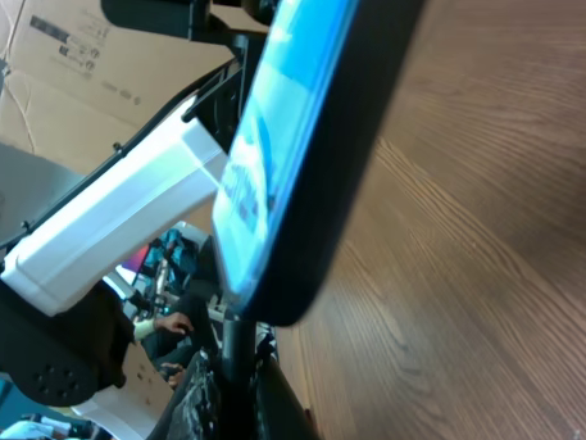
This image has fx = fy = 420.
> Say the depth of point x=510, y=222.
Roughly 461 millimeters.
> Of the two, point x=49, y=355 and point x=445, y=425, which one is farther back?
Point x=445, y=425.
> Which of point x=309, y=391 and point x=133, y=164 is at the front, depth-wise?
Point x=133, y=164.
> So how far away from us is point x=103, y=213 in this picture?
Roughly 261 millimeters.
